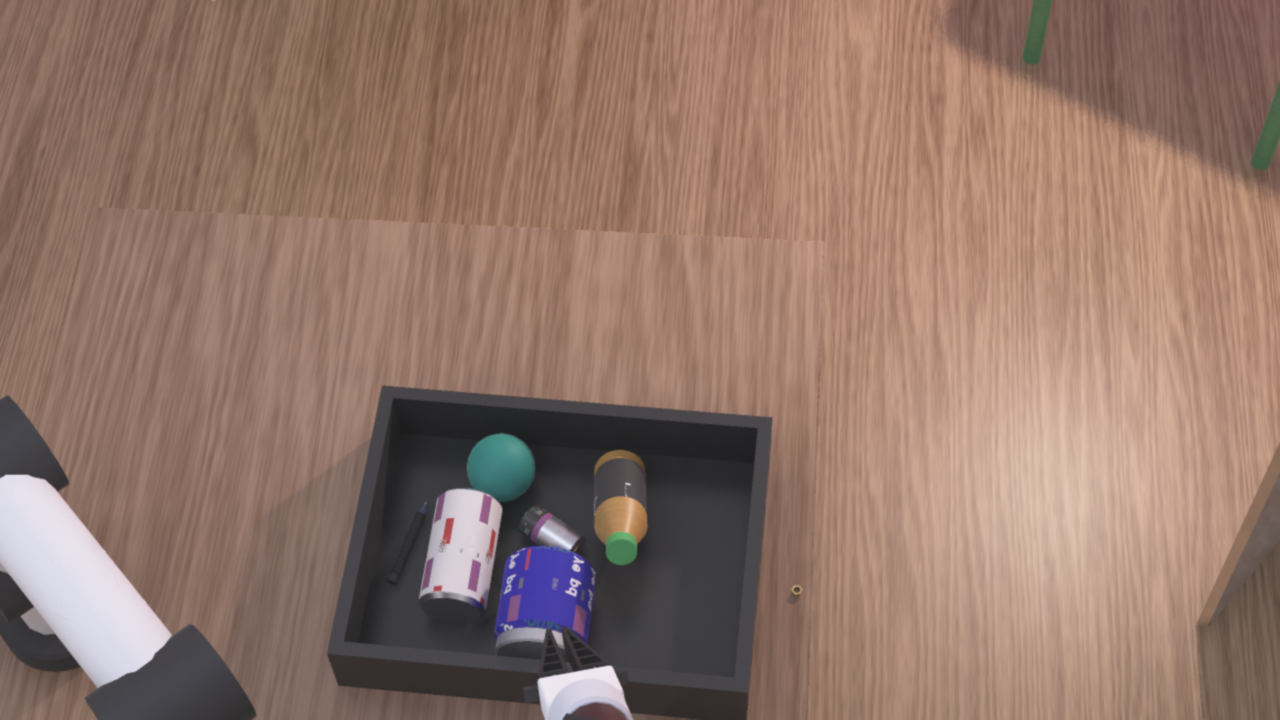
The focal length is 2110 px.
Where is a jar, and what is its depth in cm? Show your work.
Pixel: (543, 600)
Edges: (538, 658), (553, 547)
Span in pixels = √((553 - 538)² + (658 - 547)²) = 112 px
True span ≈ 10.7 cm
Depth = focal length · true span / span in pixels = 2110 · 10.7 / 112 = 201.6 cm
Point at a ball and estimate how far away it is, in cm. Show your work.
Pixel: (501, 467)
Edges: (472, 450), (531, 482)
Span in pixels = √((531 - 472)² + (482 - 450)²) = 67 px
True span ≈ 6.8 cm
Depth = focal length · true span / span in pixels = 2110 · 6.8 / 67 = 214.1 cm
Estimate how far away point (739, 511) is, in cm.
215.4
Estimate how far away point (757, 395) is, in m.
2.23
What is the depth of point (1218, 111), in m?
3.18
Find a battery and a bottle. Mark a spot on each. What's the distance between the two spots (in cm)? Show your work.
Battery: pixel (550, 531), depth ≈ 211.1 cm
Bottle: pixel (620, 504), depth ≈ 205.7 cm
Offset across the image ≈ 7.7 cm
Depth offset = 211.1 - 205.7 = 5.4 cm
Straight-line distance = √(offset across the image² + depth offset²) = √(7.7² + 5.4²) = 9.4 cm
